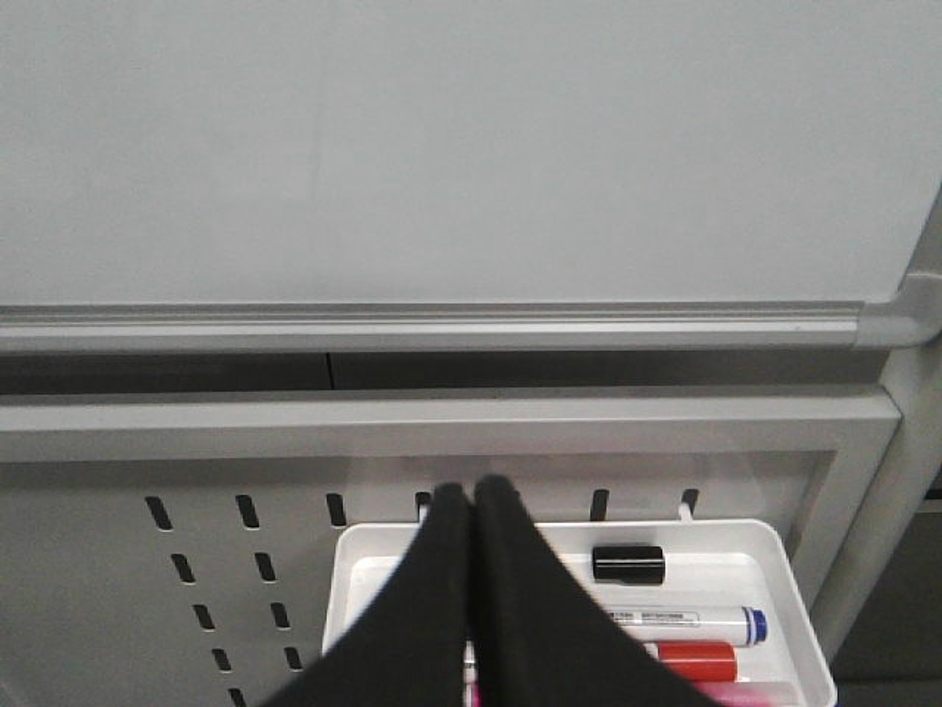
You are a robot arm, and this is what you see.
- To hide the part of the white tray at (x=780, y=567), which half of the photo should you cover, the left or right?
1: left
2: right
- 2
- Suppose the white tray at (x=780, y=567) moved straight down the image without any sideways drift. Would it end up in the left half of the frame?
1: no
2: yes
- 1
